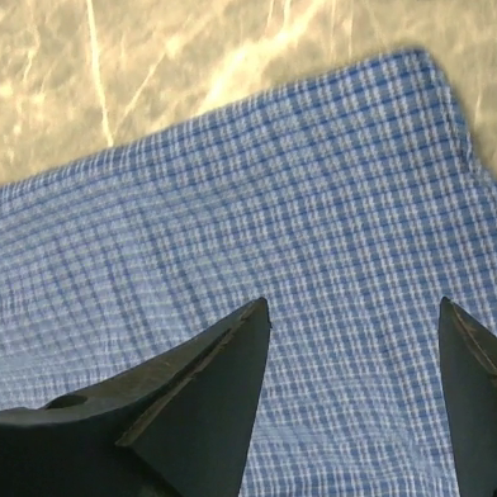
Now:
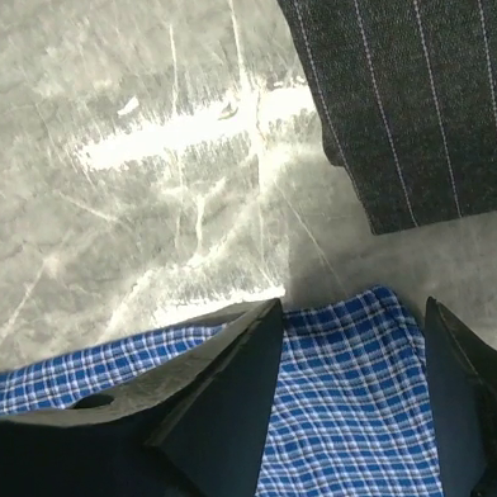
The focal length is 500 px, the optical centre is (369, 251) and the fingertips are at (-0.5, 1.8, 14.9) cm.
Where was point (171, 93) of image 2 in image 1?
out of view
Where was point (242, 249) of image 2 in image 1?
[317, 24]
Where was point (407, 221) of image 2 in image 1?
out of view
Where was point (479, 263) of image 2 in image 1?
[496, 26]
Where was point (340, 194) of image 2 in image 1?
out of view
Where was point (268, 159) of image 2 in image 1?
out of view
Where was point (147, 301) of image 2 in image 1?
[240, 74]
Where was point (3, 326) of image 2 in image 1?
[127, 104]
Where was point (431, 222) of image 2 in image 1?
out of view
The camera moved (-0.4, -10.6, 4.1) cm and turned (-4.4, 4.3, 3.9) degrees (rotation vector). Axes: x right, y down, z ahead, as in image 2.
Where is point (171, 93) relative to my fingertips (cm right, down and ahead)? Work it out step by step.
In image 1: out of view, so can't triangulate
Estimated depth ~ 13.9 cm
Right of the camera = (x - centre x) * depth / focal length = (171 - 369) * 13.9 / 500 = -5.5 cm
Down from the camera = (y - centre y) * depth / focal length = (93 - 251) * 13.9 / 500 = -4.4 cm
Offset = (right, down, depth) - fingertips = (-5.5, -4.4, 13.9) - (-0.5, 1.8, 14.9) = (-5.0, -6.2, -1.0) cm
Between the fingers? no
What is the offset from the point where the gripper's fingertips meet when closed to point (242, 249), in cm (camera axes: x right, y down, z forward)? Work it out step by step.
In image 1: (317, 24)
Lens distortion: small
With the camera's turn undone = (317, 24) rotated by (4.4, -4.3, -3.9) degrees = (258, -22)
Parallax in y = -22 - 249 = -271 px
Pixels from centre = -22 - 251 = -273 px
Depth = (focal length * move down - pixels from centre * move ahead) / parallax = (500 * (-10.6) - (-273) * 4.1) / (-271) = (-5300 - (-1119.3)) / (-271) = -4180.7 / (-271) = 15.4 cm
Right of the camera = (x - centre x) * depth / focal length = (242 - 369) * 15.4 / 500 = -3.9 cm
Down from the camera = (y - centre y) * depth / focal length = (249 - 251) * 15.4 / 500 = -0.1 cm
Offset = (right, down, depth) - fingertips = (-3.9, -0.1, 15.4) - (-0.5, 1.8, 14.9) = (-3.4, -1.9, 0.5) cm
Between the fingers? no
